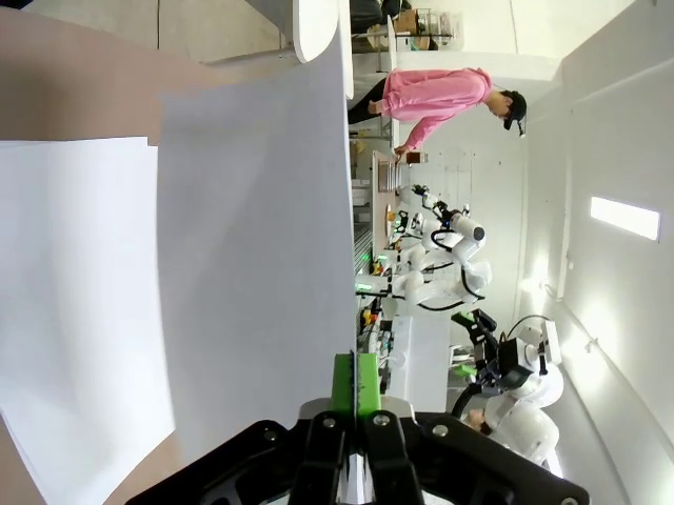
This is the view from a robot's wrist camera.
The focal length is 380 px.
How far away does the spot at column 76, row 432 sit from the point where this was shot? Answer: Estimated at 0.8 ft.
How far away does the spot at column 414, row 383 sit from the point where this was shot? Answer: Estimated at 7.7 ft.
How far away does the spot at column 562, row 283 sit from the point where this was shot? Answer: Estimated at 10.8 ft.
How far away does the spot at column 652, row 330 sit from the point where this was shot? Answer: Estimated at 5.7 ft.
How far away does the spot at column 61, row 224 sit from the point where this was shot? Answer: Estimated at 0.7 ft.
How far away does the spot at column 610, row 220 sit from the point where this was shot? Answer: Estimated at 7.6 ft.
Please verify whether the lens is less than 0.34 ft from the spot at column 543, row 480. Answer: Yep.
